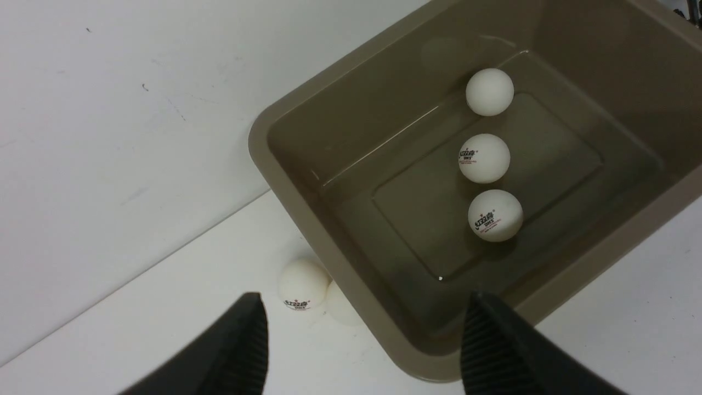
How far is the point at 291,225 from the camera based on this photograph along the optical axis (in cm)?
42.5

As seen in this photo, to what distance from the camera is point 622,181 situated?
15.64 inches

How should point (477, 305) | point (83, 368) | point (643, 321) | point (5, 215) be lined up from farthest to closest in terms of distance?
point (83, 368), point (643, 321), point (5, 215), point (477, 305)

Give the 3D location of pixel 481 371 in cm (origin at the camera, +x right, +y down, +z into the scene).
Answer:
(2.7, 3.5, 10.4)

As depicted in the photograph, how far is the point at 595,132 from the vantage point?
41.9 cm

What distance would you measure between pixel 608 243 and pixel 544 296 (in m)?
0.05

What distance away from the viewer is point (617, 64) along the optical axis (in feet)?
1.29

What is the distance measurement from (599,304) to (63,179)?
0.37 metres

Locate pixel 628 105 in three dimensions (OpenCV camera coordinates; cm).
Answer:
(22.3, -8.0, 40.3)

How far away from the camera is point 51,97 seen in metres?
0.26

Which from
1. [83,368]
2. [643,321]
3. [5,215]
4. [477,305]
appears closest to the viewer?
[477,305]

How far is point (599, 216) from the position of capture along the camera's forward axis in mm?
388

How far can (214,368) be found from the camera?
0.08 meters

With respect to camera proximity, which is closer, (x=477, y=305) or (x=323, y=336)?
(x=477, y=305)

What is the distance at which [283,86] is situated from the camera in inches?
14.15

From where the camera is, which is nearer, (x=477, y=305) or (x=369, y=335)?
(x=477, y=305)

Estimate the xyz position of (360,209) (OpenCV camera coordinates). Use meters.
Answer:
(0.006, 0.005, 0.418)

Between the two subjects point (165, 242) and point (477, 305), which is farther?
point (165, 242)

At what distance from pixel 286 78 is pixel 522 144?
0.21 meters

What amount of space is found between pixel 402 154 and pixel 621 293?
20.1cm

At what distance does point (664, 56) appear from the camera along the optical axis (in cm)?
35.9

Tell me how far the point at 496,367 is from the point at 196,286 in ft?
1.17
